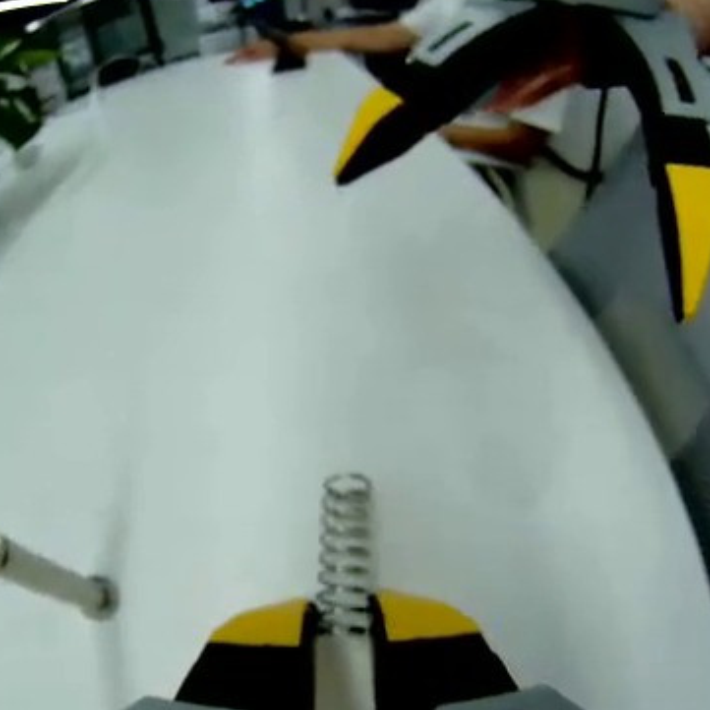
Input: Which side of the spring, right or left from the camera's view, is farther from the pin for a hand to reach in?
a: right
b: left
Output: a
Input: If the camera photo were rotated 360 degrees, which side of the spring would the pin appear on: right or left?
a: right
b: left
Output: b
